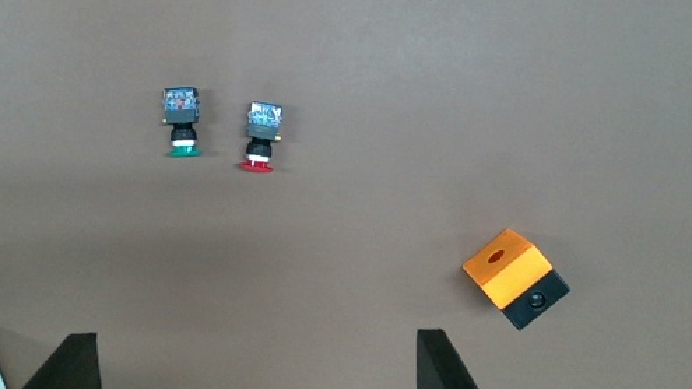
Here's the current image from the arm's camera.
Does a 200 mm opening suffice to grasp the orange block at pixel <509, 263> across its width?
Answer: Yep.
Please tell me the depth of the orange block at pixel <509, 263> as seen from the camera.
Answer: 567 mm.
